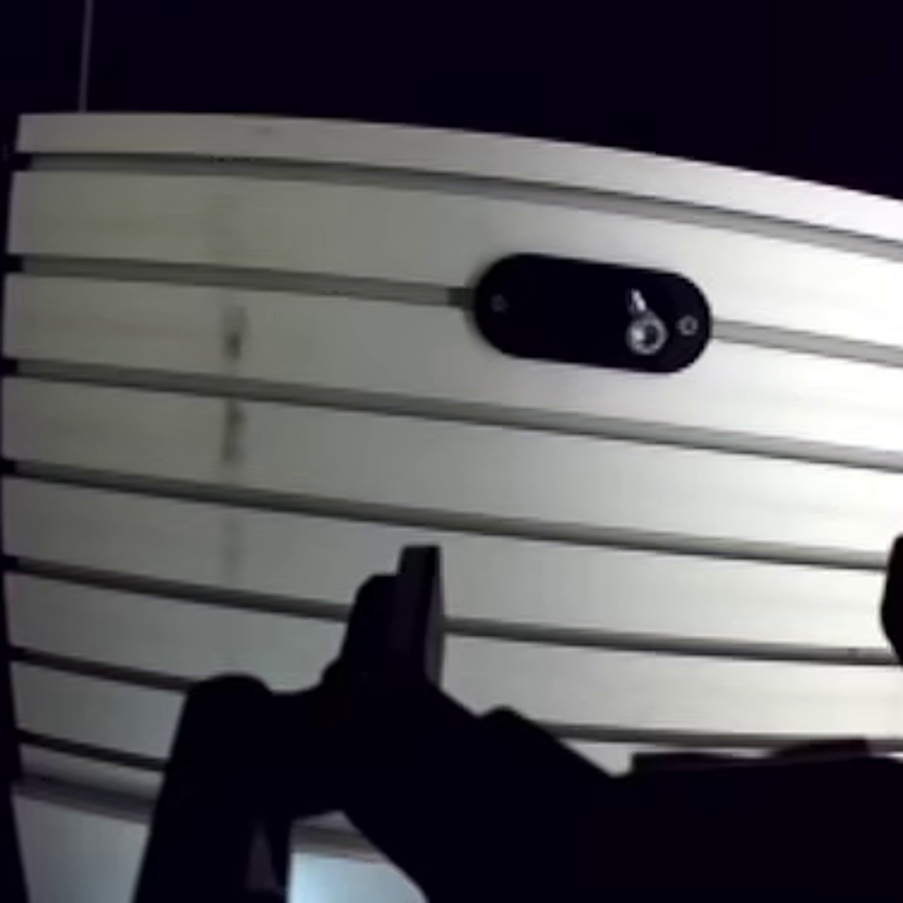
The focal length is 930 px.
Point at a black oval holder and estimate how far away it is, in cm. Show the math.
Pixel: (577, 311)
Opposite edges: (475, 299), (711, 328)
Apparent size = √((711 − 475)² + (328 − 299)²) = 238 px
Real size ≈ 10.3 cm
Depth = focal length × real size / apparent size = 930 × 10.3 / 238 = 40.2 cm
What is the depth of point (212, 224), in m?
0.392
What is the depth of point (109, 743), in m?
0.435
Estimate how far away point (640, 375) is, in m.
0.408
